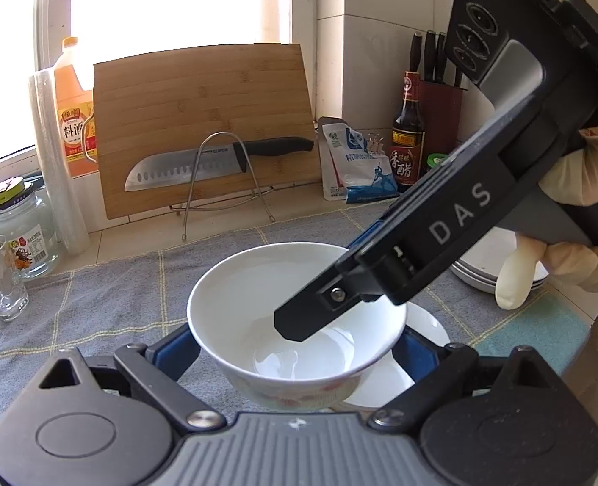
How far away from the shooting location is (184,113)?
0.43 metres

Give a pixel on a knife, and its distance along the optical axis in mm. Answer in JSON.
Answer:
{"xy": [203, 166], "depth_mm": 444}

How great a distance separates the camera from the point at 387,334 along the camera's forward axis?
136 millimetres

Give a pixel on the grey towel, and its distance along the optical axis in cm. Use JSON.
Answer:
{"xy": [102, 297], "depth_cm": 33.7}

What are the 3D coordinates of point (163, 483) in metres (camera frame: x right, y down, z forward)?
(-0.021, 0.038, 0.035)

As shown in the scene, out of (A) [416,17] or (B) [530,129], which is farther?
(A) [416,17]

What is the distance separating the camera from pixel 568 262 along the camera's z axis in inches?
4.25

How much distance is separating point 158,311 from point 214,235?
170 mm

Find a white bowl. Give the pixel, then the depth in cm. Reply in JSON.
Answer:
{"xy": [258, 306], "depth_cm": 18.5}

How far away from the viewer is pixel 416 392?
0.07 metres

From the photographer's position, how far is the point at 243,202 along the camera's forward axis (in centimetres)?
55.8

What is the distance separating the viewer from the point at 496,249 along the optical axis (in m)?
0.43

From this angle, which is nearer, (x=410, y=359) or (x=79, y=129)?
(x=410, y=359)

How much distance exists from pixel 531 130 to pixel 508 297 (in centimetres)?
8.3

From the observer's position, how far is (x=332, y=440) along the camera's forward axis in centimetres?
5.1

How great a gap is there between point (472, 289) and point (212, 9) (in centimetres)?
68.8

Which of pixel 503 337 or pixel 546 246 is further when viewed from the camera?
pixel 503 337

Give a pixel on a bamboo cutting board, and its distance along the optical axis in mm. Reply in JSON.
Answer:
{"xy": [203, 107], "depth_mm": 437}

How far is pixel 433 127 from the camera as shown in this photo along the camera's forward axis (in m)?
0.58

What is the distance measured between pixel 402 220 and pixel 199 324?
0.10 meters

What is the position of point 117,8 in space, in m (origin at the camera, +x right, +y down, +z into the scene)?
(-0.343, -0.451, 0.400)
